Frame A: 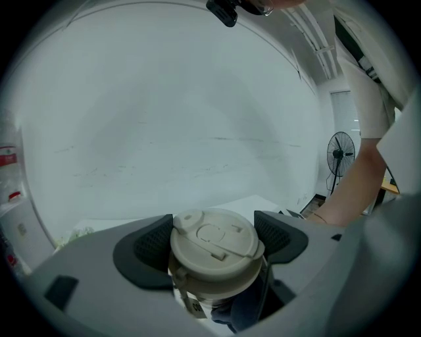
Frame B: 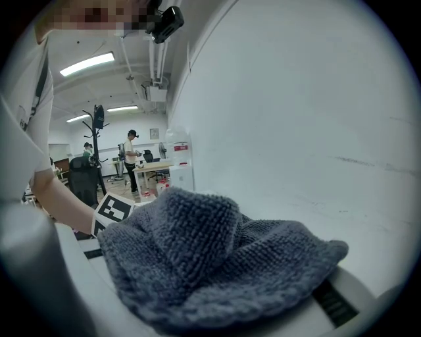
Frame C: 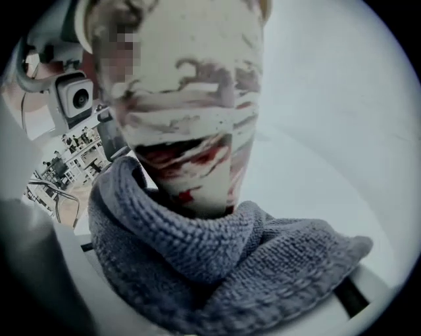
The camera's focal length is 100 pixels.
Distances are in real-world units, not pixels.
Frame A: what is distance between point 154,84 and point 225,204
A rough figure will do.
approx. 64 cm
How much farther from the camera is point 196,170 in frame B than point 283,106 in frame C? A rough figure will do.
81 cm
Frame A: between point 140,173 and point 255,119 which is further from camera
point 255,119
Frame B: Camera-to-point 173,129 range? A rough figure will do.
approx. 117 cm
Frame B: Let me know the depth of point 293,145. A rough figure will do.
approx. 24 cm
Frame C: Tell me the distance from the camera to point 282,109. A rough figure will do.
approx. 33 cm
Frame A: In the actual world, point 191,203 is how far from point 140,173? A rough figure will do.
approx. 25 cm
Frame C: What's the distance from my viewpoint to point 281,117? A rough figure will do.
approx. 35 cm
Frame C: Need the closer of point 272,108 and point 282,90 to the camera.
point 282,90
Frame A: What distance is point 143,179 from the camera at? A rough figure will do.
approx. 34 cm
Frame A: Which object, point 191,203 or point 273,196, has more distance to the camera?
point 273,196
